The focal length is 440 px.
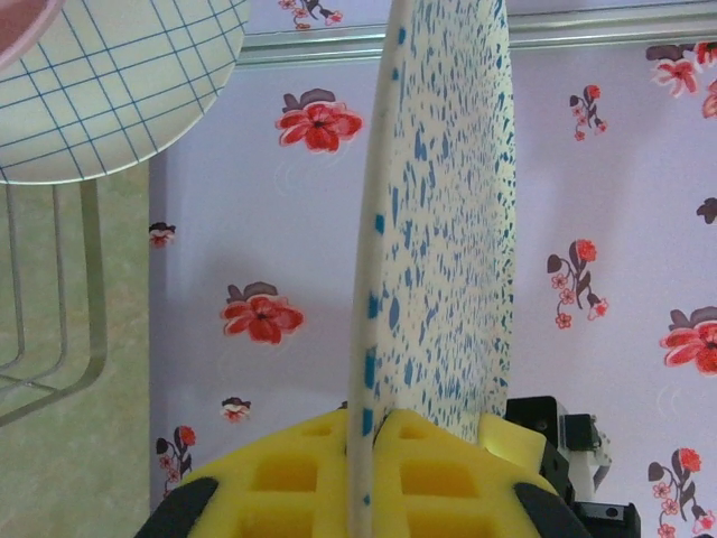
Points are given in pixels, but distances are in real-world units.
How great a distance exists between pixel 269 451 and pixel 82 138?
0.26 m

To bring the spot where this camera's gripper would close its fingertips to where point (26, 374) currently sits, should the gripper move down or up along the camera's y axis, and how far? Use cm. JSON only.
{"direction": "down", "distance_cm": 6.6}

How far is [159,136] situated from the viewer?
0.27 metres

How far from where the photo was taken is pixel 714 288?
1.766 feet

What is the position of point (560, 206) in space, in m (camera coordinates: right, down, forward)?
(0.260, -0.079, 0.562)

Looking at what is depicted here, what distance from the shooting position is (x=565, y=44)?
0.54m

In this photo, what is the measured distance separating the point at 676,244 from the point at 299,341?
0.50m

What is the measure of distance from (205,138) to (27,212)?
275 millimetres

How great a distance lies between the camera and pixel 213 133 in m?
0.62

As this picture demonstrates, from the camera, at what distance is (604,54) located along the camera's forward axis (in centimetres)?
54.6

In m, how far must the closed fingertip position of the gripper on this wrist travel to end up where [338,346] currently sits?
0.51

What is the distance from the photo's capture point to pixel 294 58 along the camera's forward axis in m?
0.59

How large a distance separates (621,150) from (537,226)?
0.457 feet

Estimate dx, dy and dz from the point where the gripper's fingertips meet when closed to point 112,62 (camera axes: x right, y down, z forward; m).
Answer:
(-0.147, -0.152, 0.163)

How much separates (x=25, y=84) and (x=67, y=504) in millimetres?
406

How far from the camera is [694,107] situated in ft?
1.76

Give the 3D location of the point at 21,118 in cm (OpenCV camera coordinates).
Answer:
(-19.1, -8.5, 24.7)

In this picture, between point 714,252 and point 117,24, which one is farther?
point 714,252

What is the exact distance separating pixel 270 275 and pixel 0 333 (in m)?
0.31

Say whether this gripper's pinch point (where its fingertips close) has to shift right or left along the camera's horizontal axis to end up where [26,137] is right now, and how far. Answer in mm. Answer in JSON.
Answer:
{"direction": "left", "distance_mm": 190}

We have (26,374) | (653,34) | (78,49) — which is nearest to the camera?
(78,49)

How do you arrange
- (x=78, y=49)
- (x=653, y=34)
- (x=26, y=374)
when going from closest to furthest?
(x=78, y=49)
(x=26, y=374)
(x=653, y=34)

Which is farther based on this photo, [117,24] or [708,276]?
[708,276]

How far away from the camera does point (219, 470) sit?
0.07m

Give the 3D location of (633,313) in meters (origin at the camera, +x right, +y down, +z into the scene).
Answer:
(0.348, 0.057, 0.552)

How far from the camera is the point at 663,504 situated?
1.806 feet
